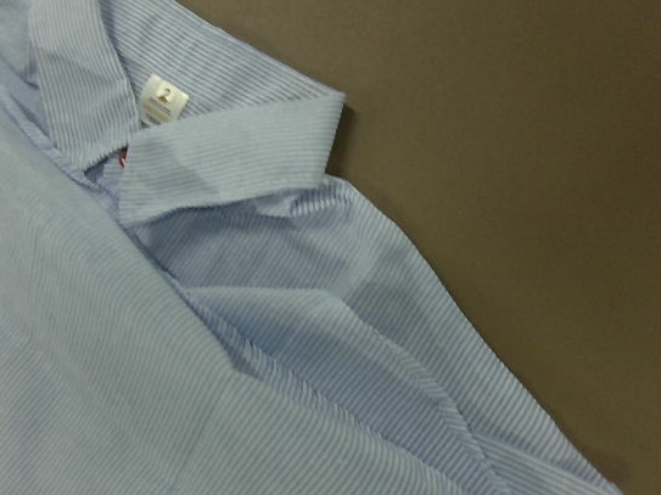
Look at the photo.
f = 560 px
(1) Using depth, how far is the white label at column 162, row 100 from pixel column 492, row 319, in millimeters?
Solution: 185 millimeters.
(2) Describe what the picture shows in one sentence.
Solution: A light blue striped shirt with a collar lies spread out on a plain brown surface.
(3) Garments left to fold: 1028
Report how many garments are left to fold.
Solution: 1028 garments
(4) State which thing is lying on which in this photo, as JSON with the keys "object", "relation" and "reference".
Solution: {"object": "striped shirt", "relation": "on", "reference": "brown surface"}
